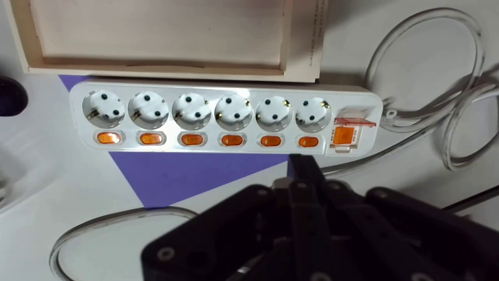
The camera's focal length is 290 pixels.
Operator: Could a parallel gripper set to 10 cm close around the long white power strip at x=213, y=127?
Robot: yep
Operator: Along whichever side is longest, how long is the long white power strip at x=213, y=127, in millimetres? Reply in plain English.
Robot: The estimate for the length of the long white power strip at x=213, y=127 is 318 mm.
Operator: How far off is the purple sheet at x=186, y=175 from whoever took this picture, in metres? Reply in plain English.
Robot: The purple sheet at x=186, y=175 sits 0.361 m from the camera.
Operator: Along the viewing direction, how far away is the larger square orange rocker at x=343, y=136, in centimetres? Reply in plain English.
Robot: The distance from the camera to the larger square orange rocker at x=343, y=136 is 31.7 cm.
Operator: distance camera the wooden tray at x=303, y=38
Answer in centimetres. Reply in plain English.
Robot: Measured from the camera, the wooden tray at x=303, y=38 is 28.0 cm away.
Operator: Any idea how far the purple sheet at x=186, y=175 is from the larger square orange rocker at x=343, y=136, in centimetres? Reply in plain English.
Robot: The distance separating the purple sheet at x=186, y=175 and the larger square orange rocker at x=343, y=136 is roughly 19.4 cm.
